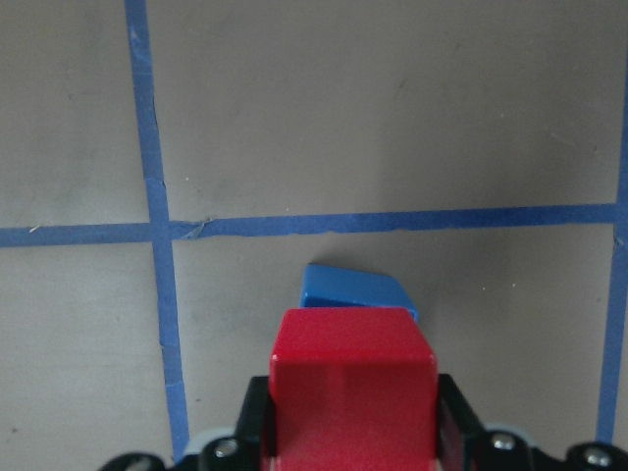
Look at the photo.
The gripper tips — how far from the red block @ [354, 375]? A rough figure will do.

3cm in a straight line.

